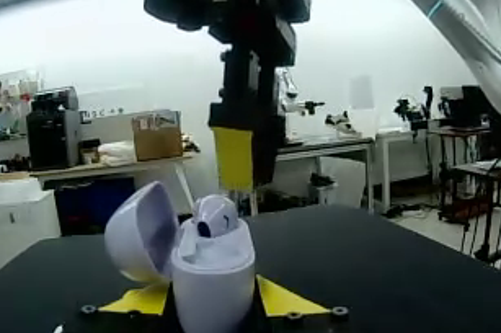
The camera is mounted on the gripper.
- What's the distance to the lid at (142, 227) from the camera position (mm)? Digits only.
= 103
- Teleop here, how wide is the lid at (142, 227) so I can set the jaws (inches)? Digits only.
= 0.9
